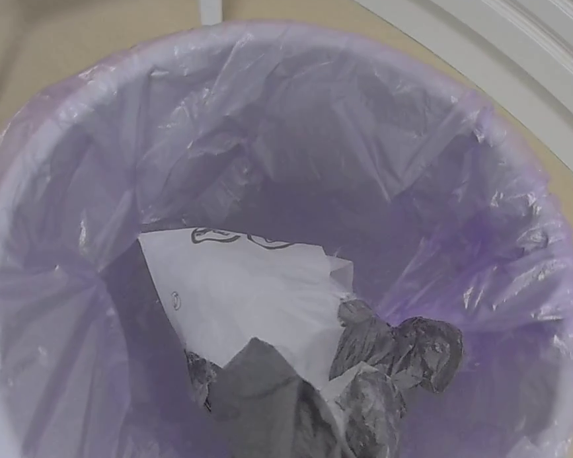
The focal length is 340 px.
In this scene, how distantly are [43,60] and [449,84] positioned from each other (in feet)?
1.794

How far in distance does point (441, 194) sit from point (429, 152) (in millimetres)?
22

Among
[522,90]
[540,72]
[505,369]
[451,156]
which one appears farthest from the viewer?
[522,90]

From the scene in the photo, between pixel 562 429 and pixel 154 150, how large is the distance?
0.205 metres

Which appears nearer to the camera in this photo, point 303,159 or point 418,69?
point 418,69

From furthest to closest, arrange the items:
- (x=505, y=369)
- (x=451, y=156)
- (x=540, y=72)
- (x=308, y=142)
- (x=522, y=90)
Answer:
(x=522, y=90), (x=540, y=72), (x=308, y=142), (x=451, y=156), (x=505, y=369)

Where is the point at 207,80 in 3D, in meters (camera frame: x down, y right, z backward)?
(-0.065, -0.034, -0.142)

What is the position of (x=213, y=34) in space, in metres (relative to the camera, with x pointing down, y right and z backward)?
(-0.082, -0.030, -0.132)

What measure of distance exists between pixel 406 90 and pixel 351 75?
0.026 metres

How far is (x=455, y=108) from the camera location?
0.451ft

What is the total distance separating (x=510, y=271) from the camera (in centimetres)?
13.2

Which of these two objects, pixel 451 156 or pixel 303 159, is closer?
pixel 451 156

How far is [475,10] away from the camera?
396mm

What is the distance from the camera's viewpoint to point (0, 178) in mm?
100

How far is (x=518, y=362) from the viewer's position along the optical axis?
119 millimetres

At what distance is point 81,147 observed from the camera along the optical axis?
0.122 meters

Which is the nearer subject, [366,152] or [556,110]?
[366,152]

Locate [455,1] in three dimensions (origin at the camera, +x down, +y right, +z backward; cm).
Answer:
(-32.3, 23.9, -40.5)

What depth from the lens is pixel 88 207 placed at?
0.137 metres

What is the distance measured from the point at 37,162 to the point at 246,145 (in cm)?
9.8

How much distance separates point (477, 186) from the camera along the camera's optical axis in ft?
0.471

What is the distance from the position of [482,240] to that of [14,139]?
20.4 centimetres

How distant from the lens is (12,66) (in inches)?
15.96
